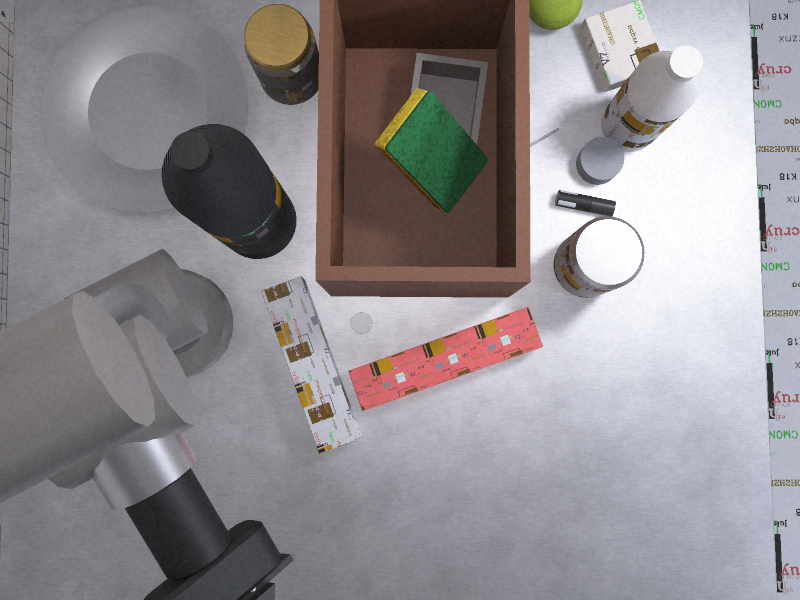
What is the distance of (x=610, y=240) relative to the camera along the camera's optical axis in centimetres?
85.7

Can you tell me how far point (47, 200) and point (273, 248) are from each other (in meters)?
0.273

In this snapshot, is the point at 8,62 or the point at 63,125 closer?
the point at 63,125

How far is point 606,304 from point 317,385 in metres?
0.335

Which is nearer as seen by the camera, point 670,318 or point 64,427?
point 64,427

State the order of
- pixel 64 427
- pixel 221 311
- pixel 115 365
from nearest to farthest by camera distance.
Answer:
pixel 64 427, pixel 115 365, pixel 221 311

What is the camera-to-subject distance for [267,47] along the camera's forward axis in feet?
2.842

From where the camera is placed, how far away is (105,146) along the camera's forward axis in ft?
3.201

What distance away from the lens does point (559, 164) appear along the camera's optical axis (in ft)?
3.201

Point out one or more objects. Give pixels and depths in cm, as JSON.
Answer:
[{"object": "box", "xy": [311, 364], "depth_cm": 92.0}, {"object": "can", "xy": [599, 257], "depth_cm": 85.6}]

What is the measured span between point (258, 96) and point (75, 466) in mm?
530

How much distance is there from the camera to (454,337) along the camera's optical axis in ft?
3.022

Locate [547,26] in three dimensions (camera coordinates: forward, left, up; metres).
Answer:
(0.958, -0.165, 0.306)

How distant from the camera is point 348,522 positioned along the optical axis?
3.095 feet

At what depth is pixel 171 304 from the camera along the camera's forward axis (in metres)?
0.763

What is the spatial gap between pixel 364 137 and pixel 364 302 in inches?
7.43

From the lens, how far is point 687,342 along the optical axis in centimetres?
95.8

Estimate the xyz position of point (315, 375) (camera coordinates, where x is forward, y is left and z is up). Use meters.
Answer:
(0.919, 0.091, -0.081)
